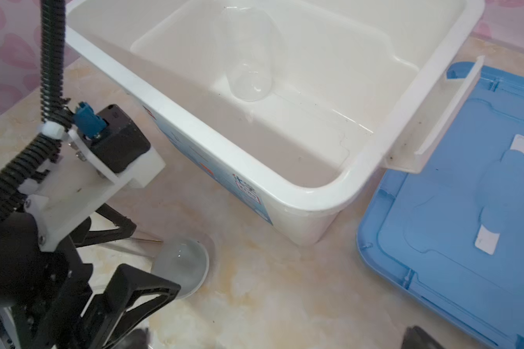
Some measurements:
**Question:** After a horizontal flip (left swapped with right), which half of the image would the part of the bin seen at [373, 23] be in, left or right?
**Answer:** left

**Question:** Would the blue lid seen at [511, 235] get closer to the centre if the camera's view shifted left?
**Answer:** no

